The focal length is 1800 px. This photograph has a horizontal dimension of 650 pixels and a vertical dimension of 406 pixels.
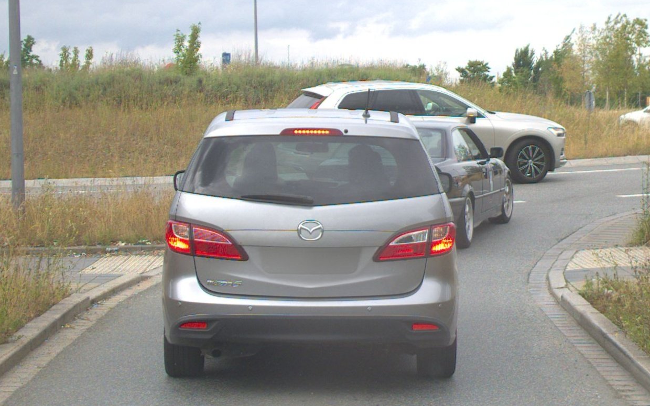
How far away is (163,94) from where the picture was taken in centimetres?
3805

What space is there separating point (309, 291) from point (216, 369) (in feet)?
3.32

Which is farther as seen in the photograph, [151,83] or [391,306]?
[151,83]

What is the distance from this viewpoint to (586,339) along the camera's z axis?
12.6 meters

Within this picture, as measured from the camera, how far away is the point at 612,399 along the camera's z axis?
1013 centimetres

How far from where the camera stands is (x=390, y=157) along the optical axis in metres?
9.91

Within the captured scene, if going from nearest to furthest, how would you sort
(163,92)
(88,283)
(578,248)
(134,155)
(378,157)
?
(378,157)
(88,283)
(578,248)
(134,155)
(163,92)

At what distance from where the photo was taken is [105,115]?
3607 centimetres

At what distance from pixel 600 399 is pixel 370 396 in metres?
1.30

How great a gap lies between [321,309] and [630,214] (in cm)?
1372

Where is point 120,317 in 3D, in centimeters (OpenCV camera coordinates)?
(-158, 88, 1397)

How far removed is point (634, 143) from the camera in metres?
35.9

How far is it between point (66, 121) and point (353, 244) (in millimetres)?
26304

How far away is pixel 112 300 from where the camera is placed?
14675 millimetres

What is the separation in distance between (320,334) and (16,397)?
1.76 meters

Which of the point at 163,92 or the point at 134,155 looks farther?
the point at 163,92

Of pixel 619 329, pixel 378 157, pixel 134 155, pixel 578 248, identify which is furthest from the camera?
pixel 134 155

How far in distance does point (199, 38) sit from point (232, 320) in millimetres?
32053

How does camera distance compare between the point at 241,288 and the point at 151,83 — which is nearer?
the point at 241,288

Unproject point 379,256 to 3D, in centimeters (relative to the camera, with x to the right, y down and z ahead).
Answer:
(30, 30, 992)

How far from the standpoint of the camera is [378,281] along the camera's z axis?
32.6ft

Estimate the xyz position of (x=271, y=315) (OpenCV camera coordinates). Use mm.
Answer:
(-291, 606, 9813)

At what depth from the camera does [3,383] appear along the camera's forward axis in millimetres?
10394
